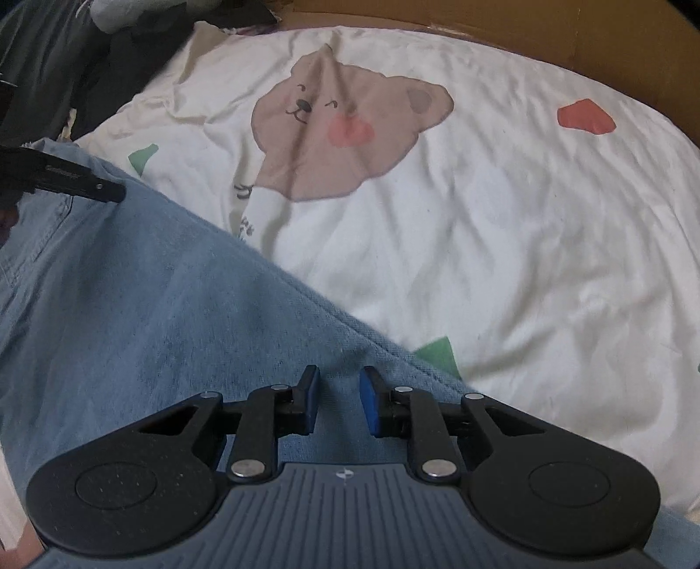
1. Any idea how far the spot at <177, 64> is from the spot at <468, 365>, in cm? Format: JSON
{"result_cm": 50.5}
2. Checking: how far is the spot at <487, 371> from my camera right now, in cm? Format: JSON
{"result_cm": 14.6}
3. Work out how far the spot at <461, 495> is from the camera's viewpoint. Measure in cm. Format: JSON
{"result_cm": 4.9}
